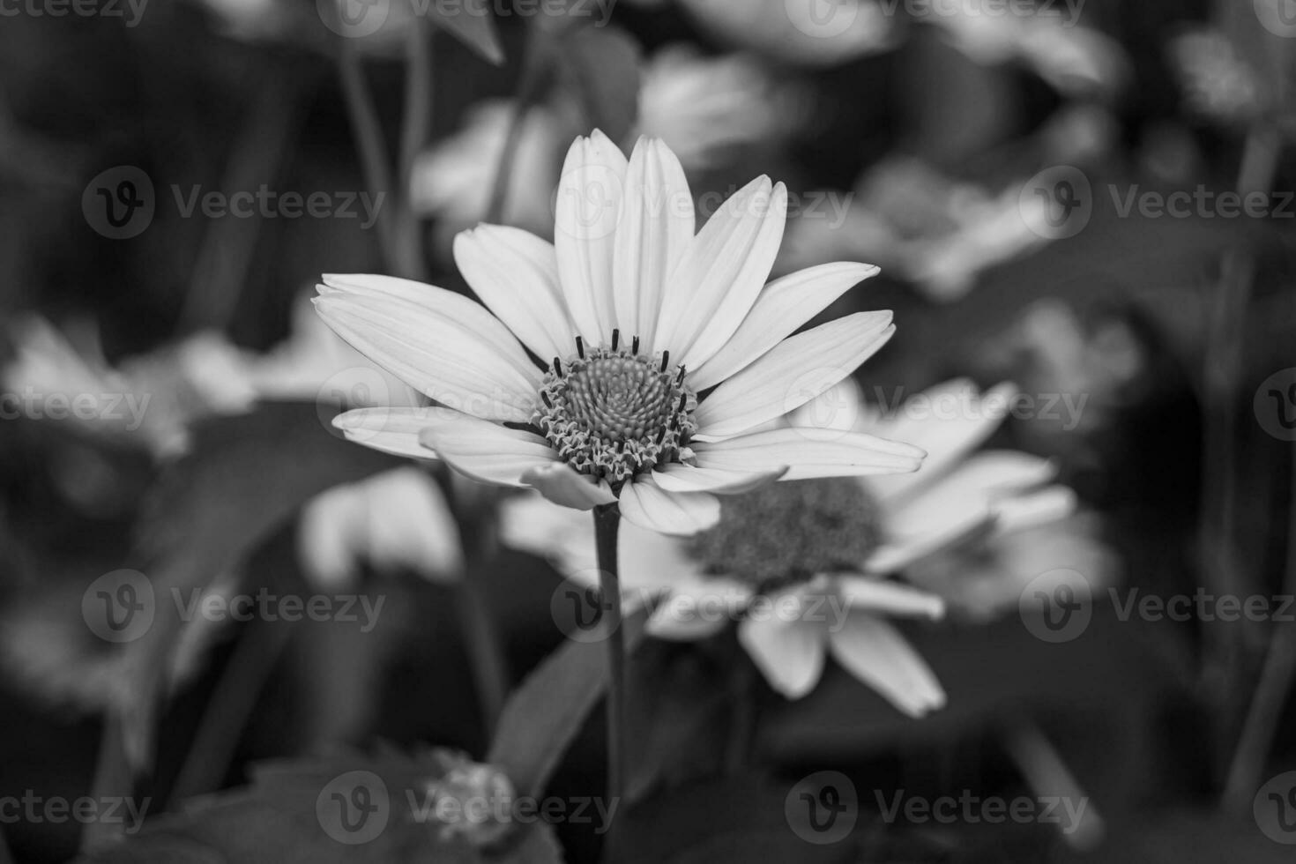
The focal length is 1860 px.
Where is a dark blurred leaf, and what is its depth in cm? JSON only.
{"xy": [218, 539], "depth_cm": 22.5}
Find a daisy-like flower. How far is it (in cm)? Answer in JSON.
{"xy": [843, 547], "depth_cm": 23.3}
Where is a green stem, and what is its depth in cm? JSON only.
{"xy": [614, 642], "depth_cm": 18.5}
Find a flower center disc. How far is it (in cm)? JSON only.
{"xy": [791, 532], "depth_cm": 23.4}
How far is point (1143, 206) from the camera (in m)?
0.28
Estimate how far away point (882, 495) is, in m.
0.24
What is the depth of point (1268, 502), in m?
0.33
